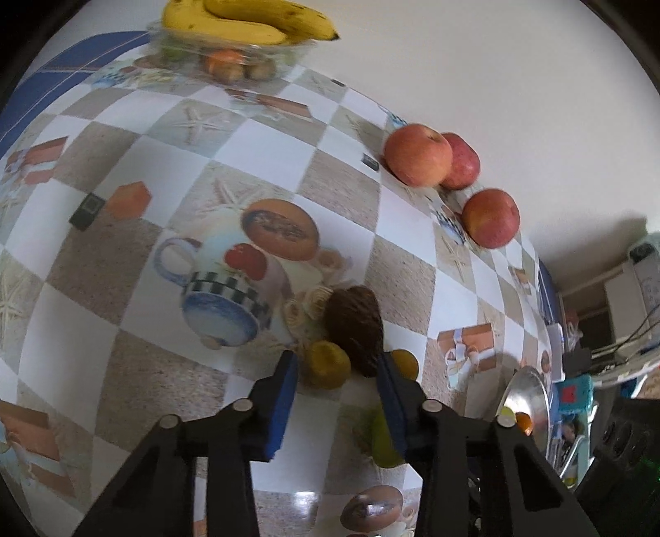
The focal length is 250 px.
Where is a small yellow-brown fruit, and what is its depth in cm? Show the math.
Pixel: (327, 364)
Opposite edges: (325, 390), (328, 341)
Size in pixels = sqrt((328 - 325)^2 + (390 - 341)^2) = 49 px
Physical size: about 2.6 cm
Distance from the camera = focal length * physical size / size in pixels = 250 * 2.6 / 49 = 13.3 cm
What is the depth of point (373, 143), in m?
0.248
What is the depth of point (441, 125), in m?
0.297
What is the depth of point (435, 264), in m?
0.213
